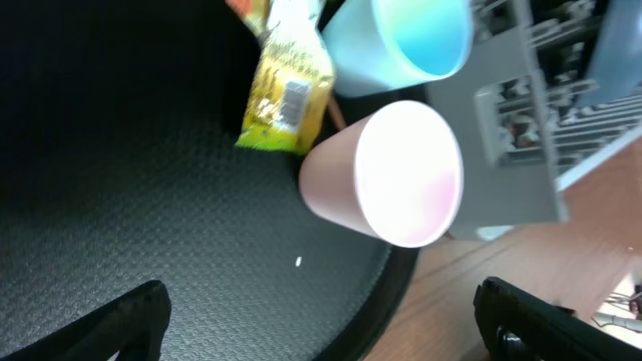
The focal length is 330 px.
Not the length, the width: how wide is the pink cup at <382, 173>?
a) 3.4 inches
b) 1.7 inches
a

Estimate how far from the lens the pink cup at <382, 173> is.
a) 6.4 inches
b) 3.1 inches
a

